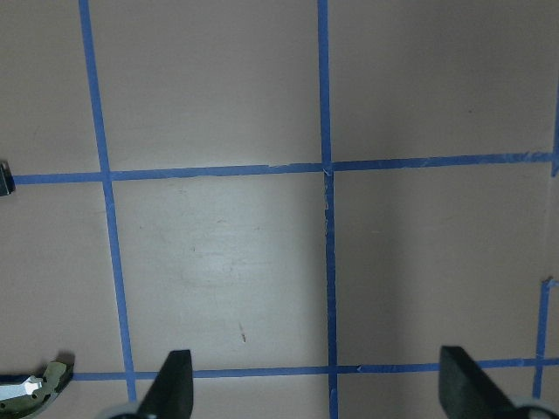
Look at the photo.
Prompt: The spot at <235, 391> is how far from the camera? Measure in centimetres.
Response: 49 cm.

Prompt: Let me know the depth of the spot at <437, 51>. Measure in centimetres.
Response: 41 cm.

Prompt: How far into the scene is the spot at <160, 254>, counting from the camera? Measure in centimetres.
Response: 46 cm.

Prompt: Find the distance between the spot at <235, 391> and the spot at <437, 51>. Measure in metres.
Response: 0.44 m.

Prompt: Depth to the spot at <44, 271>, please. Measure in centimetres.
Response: 46 cm.

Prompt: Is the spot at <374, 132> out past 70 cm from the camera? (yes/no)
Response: No.

